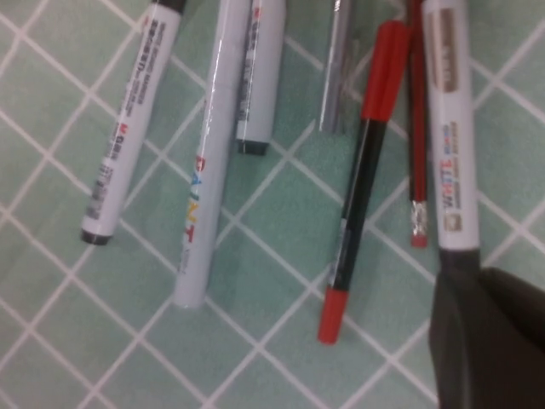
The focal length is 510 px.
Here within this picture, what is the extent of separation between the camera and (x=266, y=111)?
0.755ft

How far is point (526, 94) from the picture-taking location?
0.219m

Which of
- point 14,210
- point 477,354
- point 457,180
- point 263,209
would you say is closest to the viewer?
point 477,354

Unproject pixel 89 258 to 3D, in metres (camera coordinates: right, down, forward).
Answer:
(-0.092, 0.025, 0.269)

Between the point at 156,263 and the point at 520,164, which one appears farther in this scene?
the point at 156,263

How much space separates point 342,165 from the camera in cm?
23.7

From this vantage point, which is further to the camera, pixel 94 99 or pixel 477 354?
pixel 94 99

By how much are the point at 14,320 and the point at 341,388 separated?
0.585ft

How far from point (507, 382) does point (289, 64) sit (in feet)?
0.634

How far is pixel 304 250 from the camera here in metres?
0.244

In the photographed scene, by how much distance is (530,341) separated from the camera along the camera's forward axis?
8.4cm

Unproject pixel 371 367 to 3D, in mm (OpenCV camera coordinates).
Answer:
(49, 73, 241)

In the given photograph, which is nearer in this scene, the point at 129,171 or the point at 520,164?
the point at 520,164

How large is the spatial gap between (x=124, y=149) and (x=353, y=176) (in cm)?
10.9

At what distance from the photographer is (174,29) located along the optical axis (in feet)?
0.788

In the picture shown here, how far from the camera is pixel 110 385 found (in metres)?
0.272

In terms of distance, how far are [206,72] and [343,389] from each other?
0.165 metres

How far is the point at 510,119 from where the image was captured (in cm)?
22.1

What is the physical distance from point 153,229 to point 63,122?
73mm

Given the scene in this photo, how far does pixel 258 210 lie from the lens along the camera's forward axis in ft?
0.812

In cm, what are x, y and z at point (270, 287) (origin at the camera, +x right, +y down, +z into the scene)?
(0.2, 3.8, 24.9)

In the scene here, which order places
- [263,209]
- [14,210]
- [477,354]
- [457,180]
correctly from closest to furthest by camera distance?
[477,354], [457,180], [263,209], [14,210]

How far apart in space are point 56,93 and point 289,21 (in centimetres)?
12.5
